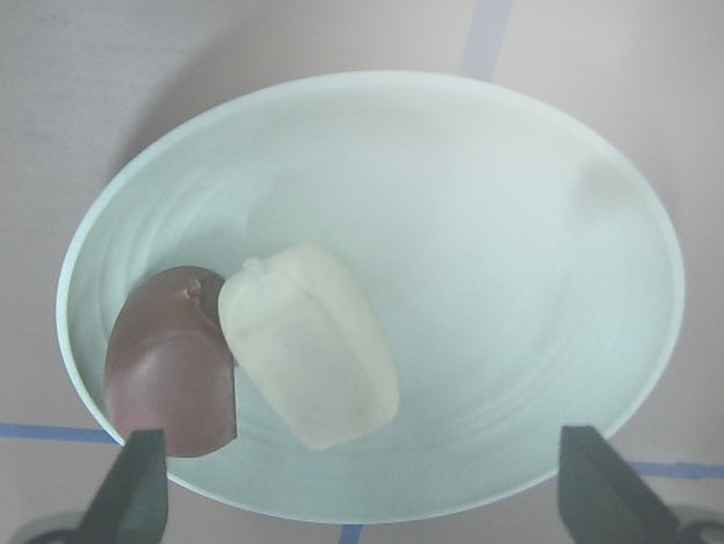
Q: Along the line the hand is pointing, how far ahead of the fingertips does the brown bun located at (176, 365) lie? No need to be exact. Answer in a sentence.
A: In the gripper's forward direction, the gap from the tips to the brown bun located at (176, 365) measures 4 centimeters.
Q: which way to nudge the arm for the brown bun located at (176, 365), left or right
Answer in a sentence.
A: In this image, the brown bun located at (176, 365) sits on the gripper's left.
